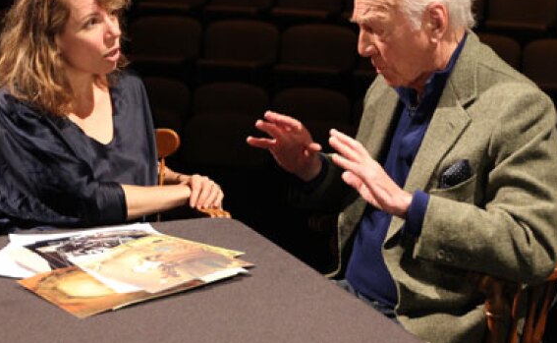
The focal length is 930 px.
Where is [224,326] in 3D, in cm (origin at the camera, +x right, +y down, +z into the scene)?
(-6, 19, 111)

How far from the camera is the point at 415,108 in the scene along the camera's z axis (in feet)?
5.28

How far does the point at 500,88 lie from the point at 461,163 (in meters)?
0.14

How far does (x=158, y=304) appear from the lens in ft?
3.85

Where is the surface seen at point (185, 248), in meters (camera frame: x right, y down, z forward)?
(-0.14, 0.11, 1.36)

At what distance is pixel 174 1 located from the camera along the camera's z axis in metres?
4.91

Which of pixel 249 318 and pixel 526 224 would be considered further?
pixel 526 224

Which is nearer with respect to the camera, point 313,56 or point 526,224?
point 526,224

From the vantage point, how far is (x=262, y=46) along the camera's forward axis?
14.7 feet

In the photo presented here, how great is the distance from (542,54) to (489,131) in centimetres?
287

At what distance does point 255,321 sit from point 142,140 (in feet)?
2.72

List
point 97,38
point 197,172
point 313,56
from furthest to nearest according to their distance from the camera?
point 313,56 > point 197,172 > point 97,38

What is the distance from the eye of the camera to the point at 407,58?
1522 millimetres

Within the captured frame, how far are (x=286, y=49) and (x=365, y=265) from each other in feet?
9.71

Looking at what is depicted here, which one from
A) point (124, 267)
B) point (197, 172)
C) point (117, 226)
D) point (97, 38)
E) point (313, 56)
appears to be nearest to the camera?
point (124, 267)

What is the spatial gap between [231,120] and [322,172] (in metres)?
2.19

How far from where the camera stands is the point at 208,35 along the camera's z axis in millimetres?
4541

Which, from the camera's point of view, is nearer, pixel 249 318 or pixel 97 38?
pixel 249 318

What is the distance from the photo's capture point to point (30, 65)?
174 centimetres

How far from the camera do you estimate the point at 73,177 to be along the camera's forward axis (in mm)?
1667

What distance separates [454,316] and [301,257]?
161 centimetres

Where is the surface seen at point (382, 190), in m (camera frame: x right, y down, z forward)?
(0.15, 0.03, 1.35)

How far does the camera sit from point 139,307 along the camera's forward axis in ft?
3.81
